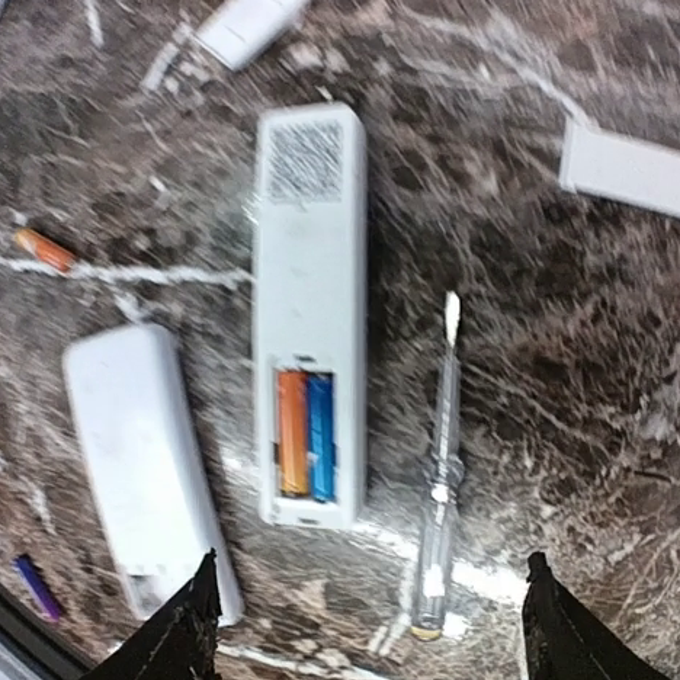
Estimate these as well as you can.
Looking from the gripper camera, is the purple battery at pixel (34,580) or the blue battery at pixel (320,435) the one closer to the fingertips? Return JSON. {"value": "blue battery"}
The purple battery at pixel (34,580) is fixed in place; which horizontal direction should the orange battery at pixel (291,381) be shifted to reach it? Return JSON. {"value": "left"}
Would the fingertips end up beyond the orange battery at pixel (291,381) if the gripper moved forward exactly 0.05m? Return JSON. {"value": false}
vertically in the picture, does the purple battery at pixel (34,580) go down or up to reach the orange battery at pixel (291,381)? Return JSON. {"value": "up"}
